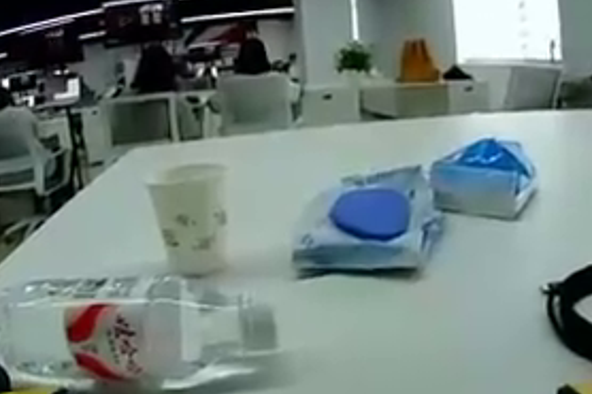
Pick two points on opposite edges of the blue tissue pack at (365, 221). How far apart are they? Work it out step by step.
Physical size: about 13.5 cm
Edge pixels: (298, 226), (441, 216)
Size in the image = sqrt((441 - 298)^2 + (226 - 216)^2) = 143 px
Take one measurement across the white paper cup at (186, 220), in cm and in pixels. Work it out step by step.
Physical size: about 5.7 cm
Edge pixels: (157, 222), (226, 218)
Size in the image = sqrt((226 - 157)^2 + (222 - 218)^2) = 69 px
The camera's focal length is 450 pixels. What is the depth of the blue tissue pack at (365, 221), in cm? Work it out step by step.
Distance from the camera = focal length * physical size / size in the image = 450 * 13.5 / 143 = 42.5 cm
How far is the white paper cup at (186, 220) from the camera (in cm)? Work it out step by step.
Distance from the camera = focal length * physical size / size in the image = 450 * 5.7 / 69 = 37.2 cm
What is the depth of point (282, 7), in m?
5.325
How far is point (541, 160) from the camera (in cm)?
68.5
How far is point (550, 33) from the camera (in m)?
3.138
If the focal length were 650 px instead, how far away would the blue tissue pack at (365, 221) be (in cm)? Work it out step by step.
Distance from the camera = focal length * physical size / size in the image = 650 * 13.5 / 143 = 61.4 cm
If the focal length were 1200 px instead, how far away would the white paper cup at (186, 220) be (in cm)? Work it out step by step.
Distance from the camera = focal length * physical size / size in the image = 1200 * 5.7 / 69 = 99.1 cm
